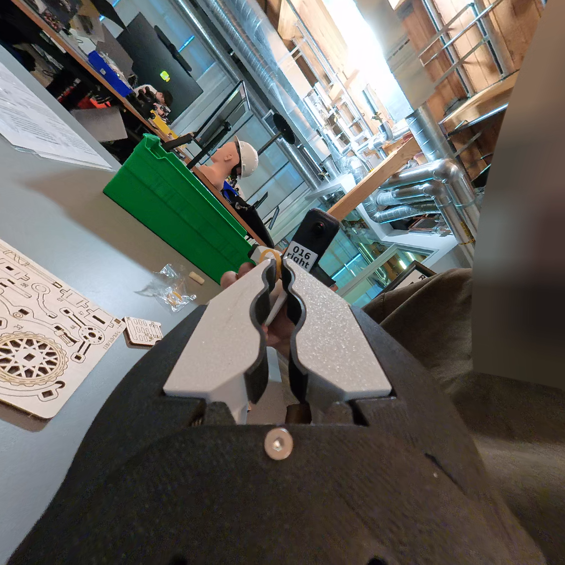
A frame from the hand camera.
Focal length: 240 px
Q1. Find the depth of point 377,70. (Unit: centimeters)
A1. 216.8 centimetres.

Q2. Estimate the distance from the camera to point 12,448. (Unit: centimeters)
A2. 9.8 centimetres.

Q3. So which is further, point 364,207 or point 458,146?
A3. Point 364,207.

Q4. Out of point 463,549 and point 369,358, which is closer in?
A4. Point 463,549.

Q5. What's the camera depth reading for point 148,330, in centimeters?
A5. 21.1 centimetres.

Q6. I want to know how far point 364,207 is from point 148,330. (Unit: centimeters)
A6. 456.3 centimetres.

